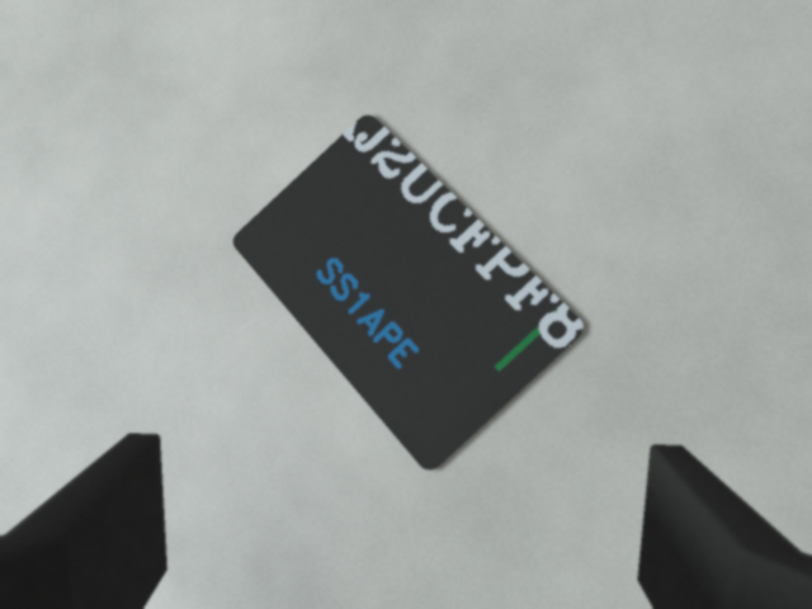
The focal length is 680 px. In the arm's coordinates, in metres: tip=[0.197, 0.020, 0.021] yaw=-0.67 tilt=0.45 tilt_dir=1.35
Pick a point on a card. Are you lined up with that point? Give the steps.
Card: at (405, 291)
Where the gripper would land: (455, 487)
Gap right in the picture ≈ -0.014 m
Gap up in the picture ≈ 0.049 m
Picture right, in the arm's axes = (cos(yaw), sin(yaw)) = (cos(-0.67), sin(-0.67)) = (0.784, -0.621)
Picture up, in the arm's axes = (-sin(yaw), cos(yaw)) = (0.621, 0.784)
Move = gap right * picture right + gap up * picture up = -0.014 * (0.784, -0.621) + 0.049 * (0.621, 0.784) = (0.019, 0.047) m
New position = tip + move = (0.197, 0.020) + (0.019, 0.047) = (0.216, 0.067) m
Distance to move = sqrt(0.019^2 + 0.047^2) = 0.051 m
Lined up (within 0.02 m)? 0.051 >= 0.02, so no
